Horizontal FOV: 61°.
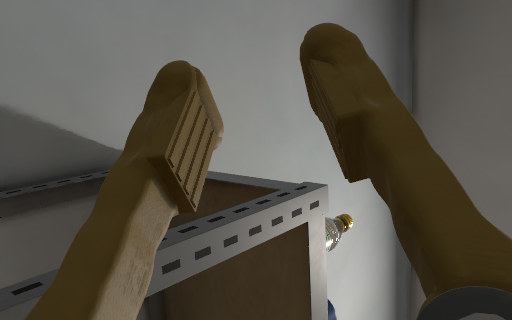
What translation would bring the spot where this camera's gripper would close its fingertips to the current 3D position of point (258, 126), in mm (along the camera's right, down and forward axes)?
(5, -60, 938)

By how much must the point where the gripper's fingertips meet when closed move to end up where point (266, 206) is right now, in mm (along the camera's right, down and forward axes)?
(11, 76, 361)

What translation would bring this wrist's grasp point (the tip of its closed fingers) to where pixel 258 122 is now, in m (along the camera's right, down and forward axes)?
(0.005, -0.070, 0.937)

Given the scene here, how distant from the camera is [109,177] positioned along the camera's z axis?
0.104 metres

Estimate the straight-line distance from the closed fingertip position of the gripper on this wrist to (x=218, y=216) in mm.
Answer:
346

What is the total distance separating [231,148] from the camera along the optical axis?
1.008m

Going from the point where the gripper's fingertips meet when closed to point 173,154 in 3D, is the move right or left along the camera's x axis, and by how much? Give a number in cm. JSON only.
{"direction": "left", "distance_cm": 2.1}

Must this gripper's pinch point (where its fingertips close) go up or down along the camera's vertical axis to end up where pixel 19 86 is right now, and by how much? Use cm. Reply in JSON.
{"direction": "up", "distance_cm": 8.9}

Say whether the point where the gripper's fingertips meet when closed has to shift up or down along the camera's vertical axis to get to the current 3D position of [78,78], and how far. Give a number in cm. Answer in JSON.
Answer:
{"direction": "up", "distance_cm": 11.4}

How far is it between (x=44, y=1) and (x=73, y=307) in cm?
72.3

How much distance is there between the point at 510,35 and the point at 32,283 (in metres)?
1.639

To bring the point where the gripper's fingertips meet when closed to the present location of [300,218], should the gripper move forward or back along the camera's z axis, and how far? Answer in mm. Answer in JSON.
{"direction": "forward", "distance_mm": 404}

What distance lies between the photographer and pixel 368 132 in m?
0.093

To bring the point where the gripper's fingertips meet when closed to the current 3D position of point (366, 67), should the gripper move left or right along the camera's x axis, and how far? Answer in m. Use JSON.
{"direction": "right", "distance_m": 0.027}

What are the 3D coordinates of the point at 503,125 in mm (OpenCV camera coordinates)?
(882, -123, 1544)

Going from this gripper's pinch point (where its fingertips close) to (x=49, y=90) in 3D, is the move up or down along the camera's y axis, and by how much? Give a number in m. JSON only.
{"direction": "up", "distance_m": 0.089}

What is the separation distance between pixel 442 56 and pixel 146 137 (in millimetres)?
1743

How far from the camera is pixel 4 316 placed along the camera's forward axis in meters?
0.291

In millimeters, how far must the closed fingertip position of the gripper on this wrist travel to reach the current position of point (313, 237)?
457

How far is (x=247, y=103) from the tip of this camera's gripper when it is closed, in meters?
0.909
